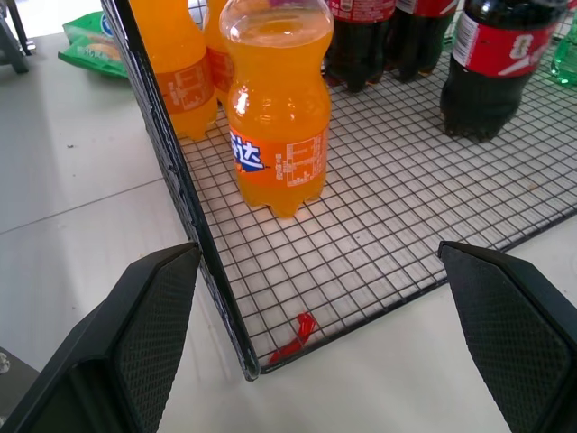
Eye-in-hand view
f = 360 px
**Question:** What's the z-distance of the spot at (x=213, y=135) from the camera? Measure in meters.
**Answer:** About 0.314 m from the camera.

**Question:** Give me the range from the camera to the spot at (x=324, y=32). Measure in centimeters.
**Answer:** 17.3 cm.

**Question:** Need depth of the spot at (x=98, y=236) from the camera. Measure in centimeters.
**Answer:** It's roughly 24.0 cm from the lens.

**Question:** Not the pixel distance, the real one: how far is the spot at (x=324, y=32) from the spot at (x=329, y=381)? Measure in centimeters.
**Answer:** That's roughly 17.2 cm.

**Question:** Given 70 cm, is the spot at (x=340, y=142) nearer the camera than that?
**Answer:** yes

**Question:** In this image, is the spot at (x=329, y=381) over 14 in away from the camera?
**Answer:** no

